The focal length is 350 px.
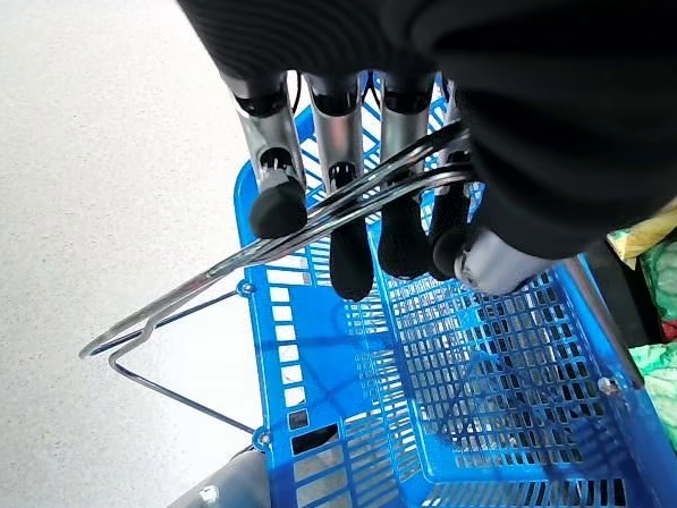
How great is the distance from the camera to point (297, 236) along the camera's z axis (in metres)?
0.120

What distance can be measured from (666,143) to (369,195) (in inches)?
3.21

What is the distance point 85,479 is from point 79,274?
0.216 meters

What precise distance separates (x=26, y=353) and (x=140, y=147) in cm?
27.5

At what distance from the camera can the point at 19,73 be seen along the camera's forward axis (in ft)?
1.638

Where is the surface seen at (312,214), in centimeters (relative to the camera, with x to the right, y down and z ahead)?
(-0.9, -1.3, 12.0)

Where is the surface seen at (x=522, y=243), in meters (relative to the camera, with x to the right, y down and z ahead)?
(0.040, -0.002, 0.077)

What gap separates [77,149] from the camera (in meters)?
0.468

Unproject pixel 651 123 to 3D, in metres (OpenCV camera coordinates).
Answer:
(0.041, -0.017, 0.047)

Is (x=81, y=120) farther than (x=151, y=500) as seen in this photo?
Yes

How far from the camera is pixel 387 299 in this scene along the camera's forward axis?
1.330 feet

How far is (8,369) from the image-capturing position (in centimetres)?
37.1

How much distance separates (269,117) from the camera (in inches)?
4.25

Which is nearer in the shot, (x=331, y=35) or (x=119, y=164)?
(x=331, y=35)

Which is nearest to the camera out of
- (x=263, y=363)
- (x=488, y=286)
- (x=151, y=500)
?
(x=488, y=286)

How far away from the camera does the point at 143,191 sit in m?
0.458

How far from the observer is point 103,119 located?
48.8 centimetres

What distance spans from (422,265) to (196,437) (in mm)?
353

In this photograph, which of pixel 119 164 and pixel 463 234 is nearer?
pixel 463 234

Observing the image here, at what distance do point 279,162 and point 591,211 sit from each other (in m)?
0.085

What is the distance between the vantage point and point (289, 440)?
8.62 inches

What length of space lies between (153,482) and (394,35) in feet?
1.446

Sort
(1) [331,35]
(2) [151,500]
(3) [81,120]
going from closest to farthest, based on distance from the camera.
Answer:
(1) [331,35] < (2) [151,500] < (3) [81,120]
